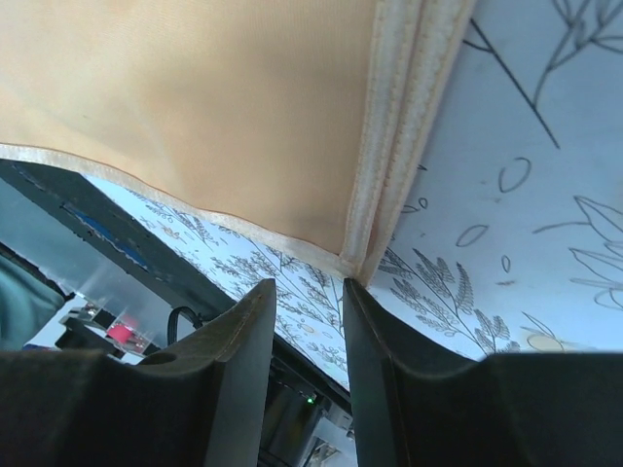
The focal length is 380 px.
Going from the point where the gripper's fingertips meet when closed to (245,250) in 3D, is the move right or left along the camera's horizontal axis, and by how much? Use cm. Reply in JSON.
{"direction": "left", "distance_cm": 3.0}

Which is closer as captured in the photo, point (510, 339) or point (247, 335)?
point (247, 335)

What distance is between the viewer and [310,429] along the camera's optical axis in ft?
1.013

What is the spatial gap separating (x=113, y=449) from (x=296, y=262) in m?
0.132

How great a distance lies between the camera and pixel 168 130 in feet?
0.436

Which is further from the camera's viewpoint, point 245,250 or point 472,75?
point 245,250

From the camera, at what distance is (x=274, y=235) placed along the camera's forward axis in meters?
0.152

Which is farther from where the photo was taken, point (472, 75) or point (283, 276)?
point (283, 276)

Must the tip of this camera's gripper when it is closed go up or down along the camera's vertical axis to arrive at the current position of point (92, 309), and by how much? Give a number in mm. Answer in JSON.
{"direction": "down", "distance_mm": 108}

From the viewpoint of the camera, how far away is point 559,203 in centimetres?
8.5

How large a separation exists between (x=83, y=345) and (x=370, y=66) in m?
0.989

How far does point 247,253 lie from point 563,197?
13.3cm

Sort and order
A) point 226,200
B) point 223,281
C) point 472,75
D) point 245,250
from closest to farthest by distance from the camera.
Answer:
point 472,75, point 226,200, point 245,250, point 223,281

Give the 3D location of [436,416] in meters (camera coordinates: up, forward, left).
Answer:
(-0.022, 0.048, -0.016)

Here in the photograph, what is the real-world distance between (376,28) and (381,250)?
0.069 meters

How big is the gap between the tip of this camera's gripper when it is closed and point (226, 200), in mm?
47

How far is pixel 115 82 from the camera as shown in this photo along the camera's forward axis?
126 mm

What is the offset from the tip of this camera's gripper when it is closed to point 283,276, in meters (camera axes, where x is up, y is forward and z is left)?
(0.000, 0.036, 0.012)

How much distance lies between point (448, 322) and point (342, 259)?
4.9cm

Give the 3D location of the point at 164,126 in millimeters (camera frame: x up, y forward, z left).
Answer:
(38, 132, 51)

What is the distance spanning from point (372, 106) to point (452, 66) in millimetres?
20

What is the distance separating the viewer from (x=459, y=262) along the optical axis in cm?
11.6

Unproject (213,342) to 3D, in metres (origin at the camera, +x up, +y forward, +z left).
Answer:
(-0.023, 0.083, 0.021)

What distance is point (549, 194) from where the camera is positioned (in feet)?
0.276

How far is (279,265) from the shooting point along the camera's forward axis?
17.8 centimetres

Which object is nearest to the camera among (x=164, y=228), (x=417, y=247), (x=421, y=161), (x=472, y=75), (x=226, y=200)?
(x=472, y=75)

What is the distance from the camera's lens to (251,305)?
0.362 ft
